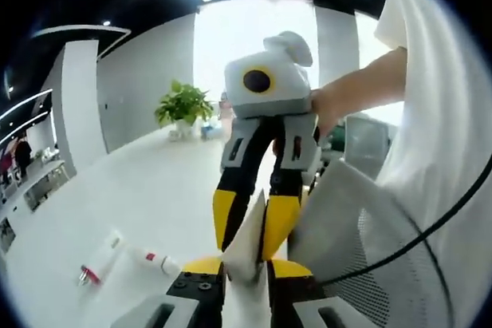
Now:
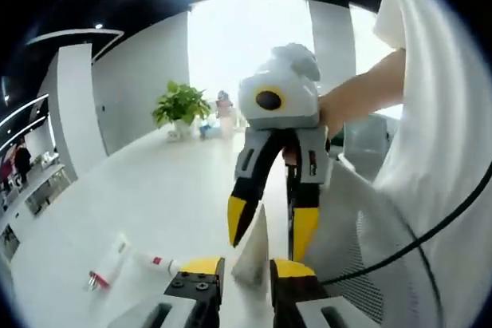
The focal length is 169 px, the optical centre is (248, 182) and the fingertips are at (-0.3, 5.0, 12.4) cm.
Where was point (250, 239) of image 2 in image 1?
[242, 236]
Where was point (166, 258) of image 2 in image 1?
[159, 254]
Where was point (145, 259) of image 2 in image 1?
[139, 255]
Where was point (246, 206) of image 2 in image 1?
[235, 198]
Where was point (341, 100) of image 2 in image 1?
[337, 91]
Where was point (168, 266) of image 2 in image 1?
[162, 262]
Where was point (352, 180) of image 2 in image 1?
[352, 177]
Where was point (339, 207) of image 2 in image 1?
[339, 206]
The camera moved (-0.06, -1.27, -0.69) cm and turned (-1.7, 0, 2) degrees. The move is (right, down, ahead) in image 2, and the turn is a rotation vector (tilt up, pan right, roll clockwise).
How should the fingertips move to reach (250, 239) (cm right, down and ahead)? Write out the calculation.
Same point in image 1: (242, 236)
Lens distortion: too large to triangulate
Depth by eye: about 13.1 cm
Right of the camera: about 0.1 cm
Down from the camera: about 4.6 cm
Offset = (right, down, depth) - fingertips = (0.1, 4.6, 13.1) - (-0.3, 5.0, 12.4) = (0.4, -0.4, 0.7) cm
Between the fingers? maybe
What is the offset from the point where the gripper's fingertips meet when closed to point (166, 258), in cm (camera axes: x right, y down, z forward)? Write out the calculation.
Same point in image 1: (159, 254)
Lens distortion: too large to triangulate
Depth by eye: about 25.6 cm
Right of the camera: about -14.8 cm
Down from the camera: about 13.5 cm
Offset = (right, down, depth) - fingertips = (-14.8, 13.5, 25.6) - (-0.3, 5.0, 12.4) = (-14.5, 8.5, 13.2) cm
Between the fingers? no
